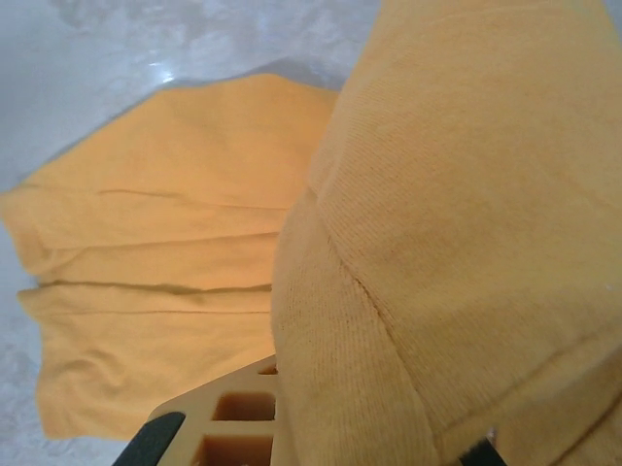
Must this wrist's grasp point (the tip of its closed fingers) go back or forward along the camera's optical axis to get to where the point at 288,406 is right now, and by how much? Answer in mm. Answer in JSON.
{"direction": "back", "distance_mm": 31}

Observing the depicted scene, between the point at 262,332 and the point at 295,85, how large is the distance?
18.4 centimetres

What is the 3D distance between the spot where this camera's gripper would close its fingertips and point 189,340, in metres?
0.253

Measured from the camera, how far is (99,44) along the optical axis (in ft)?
1.090

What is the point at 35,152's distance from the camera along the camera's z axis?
0.367 m

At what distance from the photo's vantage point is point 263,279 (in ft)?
0.952

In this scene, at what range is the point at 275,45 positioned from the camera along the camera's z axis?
0.277 metres

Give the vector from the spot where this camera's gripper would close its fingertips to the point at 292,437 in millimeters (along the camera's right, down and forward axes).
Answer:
(-3, -3, -37)

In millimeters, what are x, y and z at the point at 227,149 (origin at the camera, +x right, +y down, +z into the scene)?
(-62, -62, 294)

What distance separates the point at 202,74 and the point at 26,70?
200 mm

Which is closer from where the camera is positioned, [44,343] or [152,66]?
[152,66]

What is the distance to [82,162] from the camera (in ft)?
1.130

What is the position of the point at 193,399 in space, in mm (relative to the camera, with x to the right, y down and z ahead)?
(-21, 30, 68)

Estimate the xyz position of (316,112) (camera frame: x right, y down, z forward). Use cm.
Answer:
(0.5, -8.3, 26.6)

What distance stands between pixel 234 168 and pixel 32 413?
1.119 feet

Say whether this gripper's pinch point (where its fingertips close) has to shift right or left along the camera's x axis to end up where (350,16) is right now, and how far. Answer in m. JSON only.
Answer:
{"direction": "right", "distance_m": 0.028}

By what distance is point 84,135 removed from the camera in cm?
34.5

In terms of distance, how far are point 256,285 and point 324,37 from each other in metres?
0.186

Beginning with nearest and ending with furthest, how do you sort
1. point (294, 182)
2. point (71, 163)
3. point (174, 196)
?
point (294, 182) → point (174, 196) → point (71, 163)

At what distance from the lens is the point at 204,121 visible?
30.0 centimetres

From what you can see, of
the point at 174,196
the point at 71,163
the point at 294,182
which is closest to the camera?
the point at 294,182

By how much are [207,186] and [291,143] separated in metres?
0.079

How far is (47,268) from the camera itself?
370mm

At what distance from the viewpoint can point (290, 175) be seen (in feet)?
0.902

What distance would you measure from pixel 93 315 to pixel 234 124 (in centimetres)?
22.3

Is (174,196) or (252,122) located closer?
(252,122)
